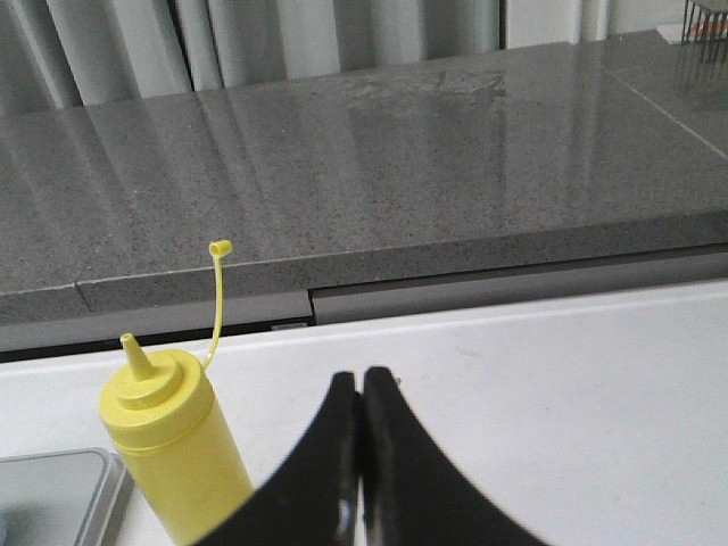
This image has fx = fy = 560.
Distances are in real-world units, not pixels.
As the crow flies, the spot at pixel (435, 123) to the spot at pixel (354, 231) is 284 millimetres.
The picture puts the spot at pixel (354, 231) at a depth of 572 millimetres.
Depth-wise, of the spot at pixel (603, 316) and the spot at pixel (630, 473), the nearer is the spot at pixel (630, 473).
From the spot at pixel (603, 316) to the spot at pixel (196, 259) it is 411 millimetres.
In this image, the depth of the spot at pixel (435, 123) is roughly 779 millimetres.
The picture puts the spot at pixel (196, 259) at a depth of 570 millimetres.
